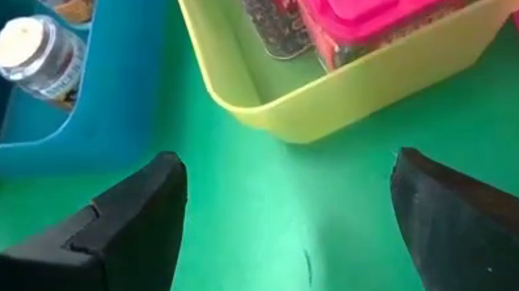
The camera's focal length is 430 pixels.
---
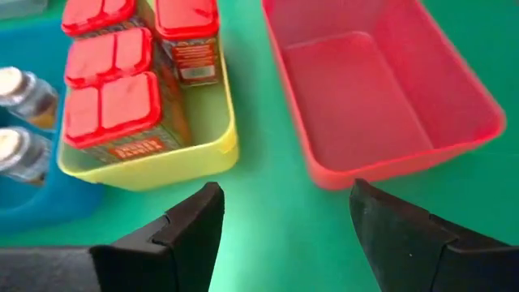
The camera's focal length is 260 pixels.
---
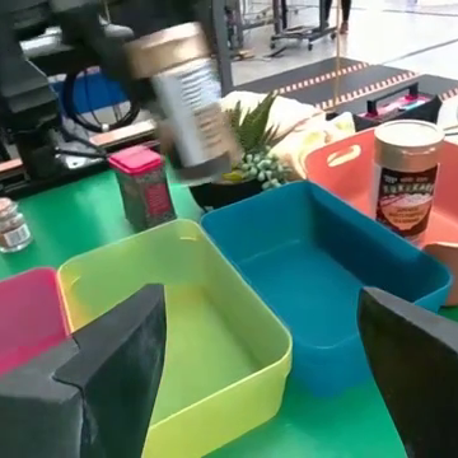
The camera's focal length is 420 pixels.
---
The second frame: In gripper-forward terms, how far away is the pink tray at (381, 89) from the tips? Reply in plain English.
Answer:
Moving straight along its axis, the tool tip reaches the level of the pink tray at (381, 89) after 17.1 cm.
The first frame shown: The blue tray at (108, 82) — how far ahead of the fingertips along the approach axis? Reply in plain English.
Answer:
The blue tray at (108, 82) lies ahead of the gripper tips, along the gripper axis, by 8.9 cm.
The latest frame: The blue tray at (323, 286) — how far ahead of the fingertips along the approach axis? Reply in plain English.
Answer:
Along the tool axis, the blue tray at (323, 286) sits beyond the tool tip by 24.9 cm.
